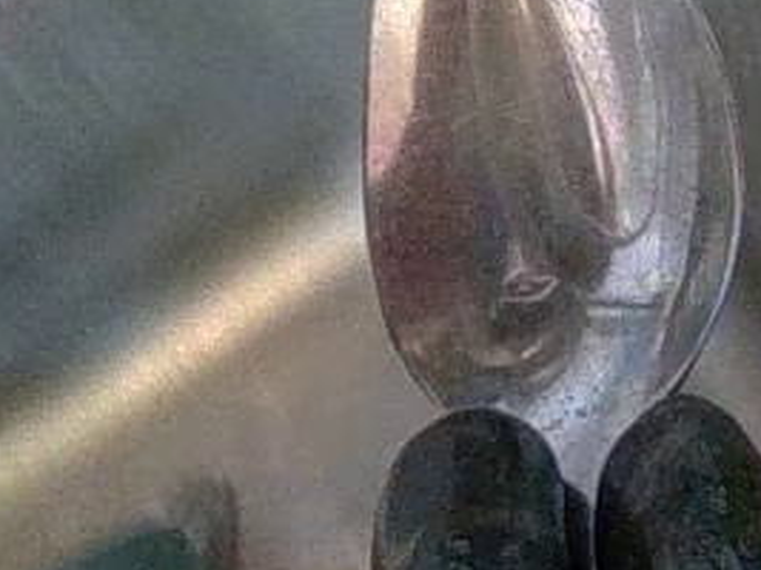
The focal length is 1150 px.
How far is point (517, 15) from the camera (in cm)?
12.2
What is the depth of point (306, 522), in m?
0.34
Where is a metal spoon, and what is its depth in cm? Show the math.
Pixel: (503, 289)
Edges: (366, 152), (736, 152)
Apparent size = 736 − 366 = 370 px
Physical size ≈ 4.3 cm
Distance = focal length × physical size / apparent size = 1150 × 4.3 / 370 = 13.4 cm
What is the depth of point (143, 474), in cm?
36.1
